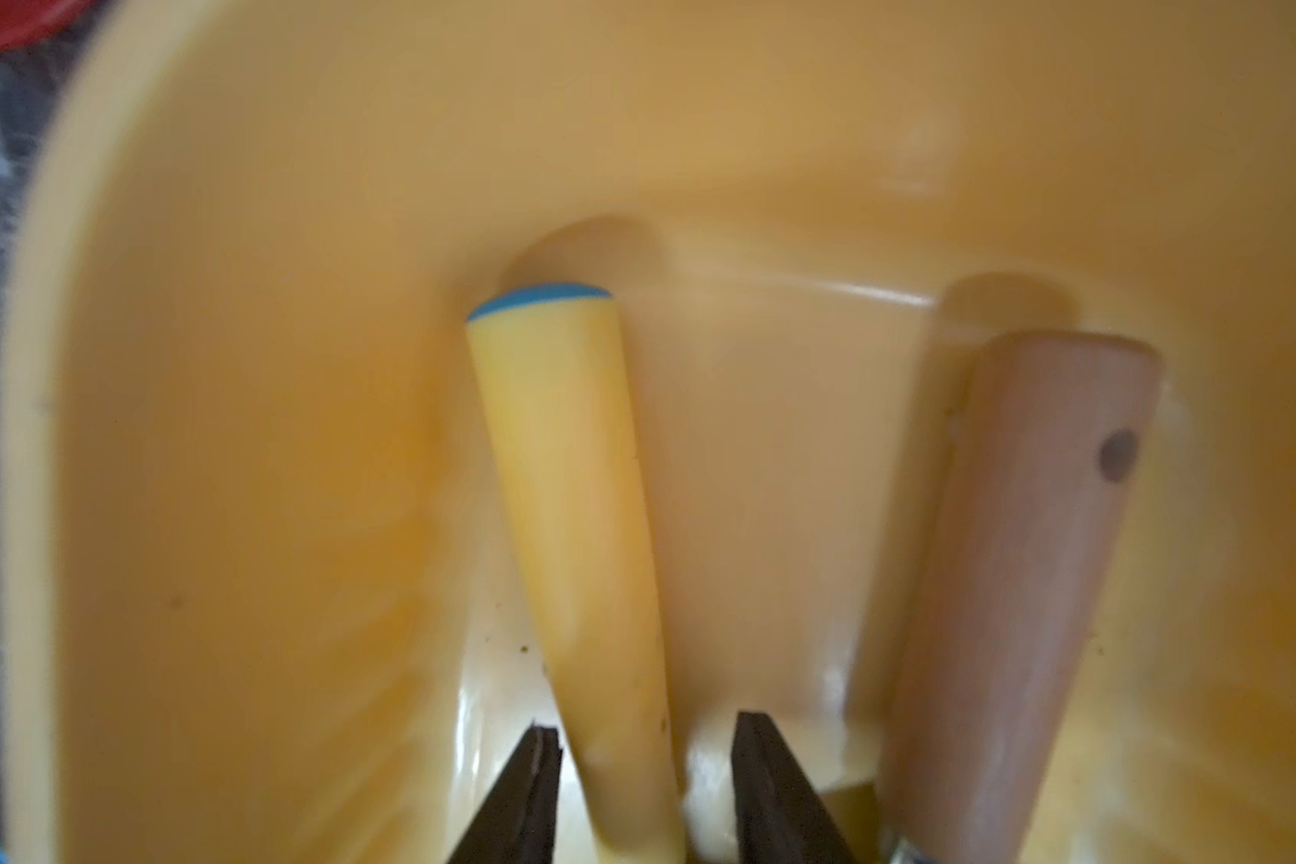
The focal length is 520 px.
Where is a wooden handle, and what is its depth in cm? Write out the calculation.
Location: (1060, 408)
Edge pixels: (927, 862), (1081, 334)
Size in pixels = sqrt((1081 - 927)**2 + (862 - 334)**2) = 550 px
True size ~ 8.6 cm
Distance = focal length * true size / size in pixels = 520 * 8.6 / 550 = 8.1 cm
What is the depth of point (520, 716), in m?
0.115
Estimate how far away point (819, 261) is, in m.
0.095
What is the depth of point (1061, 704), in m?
0.086
